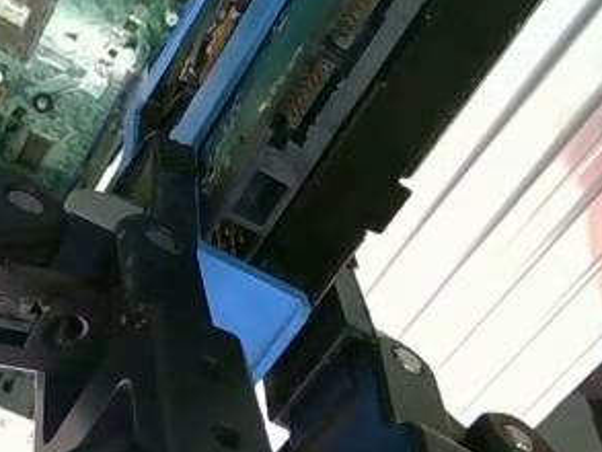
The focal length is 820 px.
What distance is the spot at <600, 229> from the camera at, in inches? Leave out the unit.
21.4

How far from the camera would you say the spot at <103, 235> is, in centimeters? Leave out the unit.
11.4

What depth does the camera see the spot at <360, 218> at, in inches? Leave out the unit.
5.1

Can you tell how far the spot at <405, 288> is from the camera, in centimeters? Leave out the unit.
54.7

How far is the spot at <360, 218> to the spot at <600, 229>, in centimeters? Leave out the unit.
45.0

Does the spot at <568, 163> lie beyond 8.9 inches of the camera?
Yes

